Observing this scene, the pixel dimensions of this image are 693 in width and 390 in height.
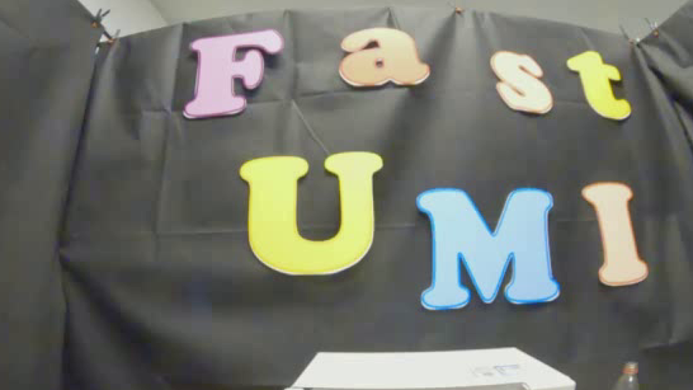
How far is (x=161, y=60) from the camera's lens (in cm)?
113.4

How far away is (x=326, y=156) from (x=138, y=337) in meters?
0.698

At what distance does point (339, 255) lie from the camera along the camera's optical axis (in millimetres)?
929

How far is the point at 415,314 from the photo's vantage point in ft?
2.948

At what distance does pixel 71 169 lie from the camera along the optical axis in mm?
967

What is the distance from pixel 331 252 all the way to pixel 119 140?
2.260 ft

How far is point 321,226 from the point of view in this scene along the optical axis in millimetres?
961

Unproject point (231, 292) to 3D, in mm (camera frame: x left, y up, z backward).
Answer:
(266, -257, -891)

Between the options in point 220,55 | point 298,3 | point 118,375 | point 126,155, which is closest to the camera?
point 118,375

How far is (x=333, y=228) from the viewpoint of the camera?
0.961 metres

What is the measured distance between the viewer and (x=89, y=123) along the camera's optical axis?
1026 mm

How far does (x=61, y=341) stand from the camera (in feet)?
2.543

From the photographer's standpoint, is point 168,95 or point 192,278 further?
point 168,95

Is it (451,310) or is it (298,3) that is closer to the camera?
(451,310)

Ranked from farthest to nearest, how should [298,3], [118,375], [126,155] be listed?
[298,3] → [126,155] → [118,375]

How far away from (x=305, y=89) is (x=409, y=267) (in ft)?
1.997

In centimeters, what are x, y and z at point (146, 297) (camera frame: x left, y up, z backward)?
(48.4, -27.6, -86.9)

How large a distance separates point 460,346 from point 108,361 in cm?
88.8

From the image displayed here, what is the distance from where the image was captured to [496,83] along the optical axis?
1105mm

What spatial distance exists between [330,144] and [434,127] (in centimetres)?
28.2

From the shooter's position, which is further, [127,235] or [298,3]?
[298,3]

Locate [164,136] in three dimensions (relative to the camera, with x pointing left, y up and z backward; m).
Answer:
(0.498, 0.201, -1.046)

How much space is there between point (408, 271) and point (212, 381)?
0.552 m
